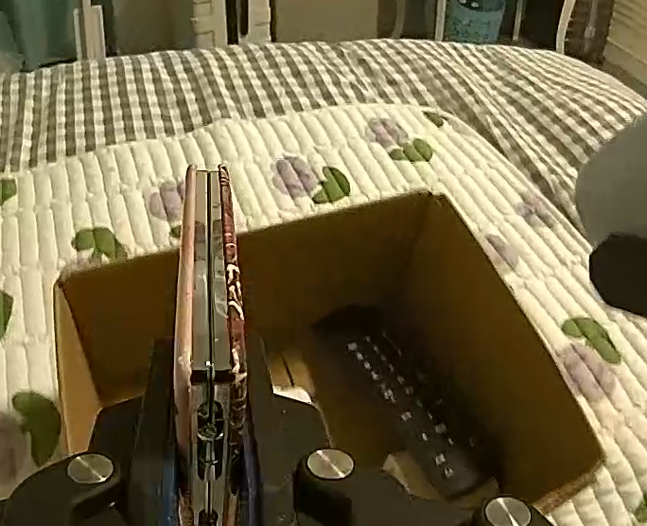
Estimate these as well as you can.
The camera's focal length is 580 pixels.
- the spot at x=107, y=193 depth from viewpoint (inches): 17.5
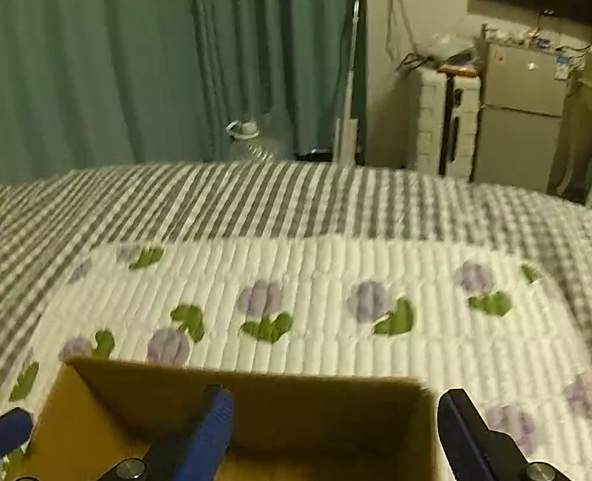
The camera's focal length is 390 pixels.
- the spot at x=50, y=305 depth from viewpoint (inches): 14.7
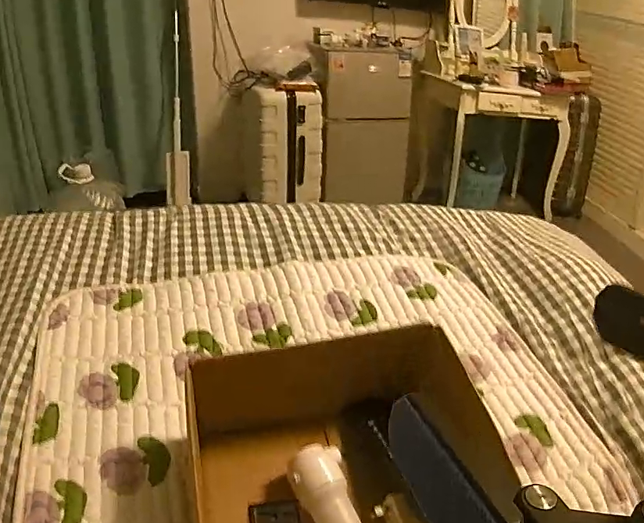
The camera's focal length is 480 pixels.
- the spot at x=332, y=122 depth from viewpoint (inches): 77.5
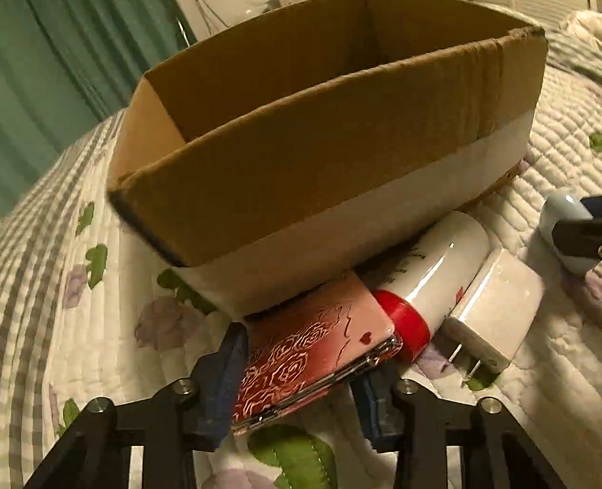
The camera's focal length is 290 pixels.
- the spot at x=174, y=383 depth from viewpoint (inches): 2.8
